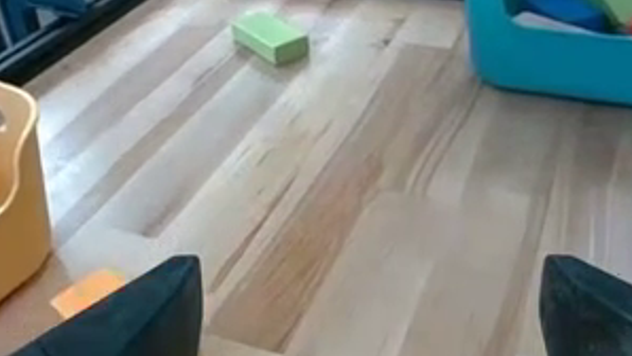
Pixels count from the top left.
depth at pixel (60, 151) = 41.7 centimeters
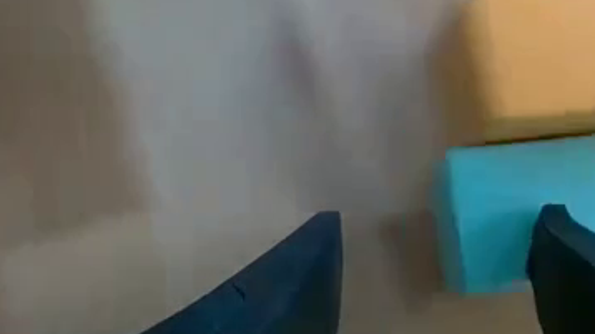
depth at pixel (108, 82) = 12.4 centimeters
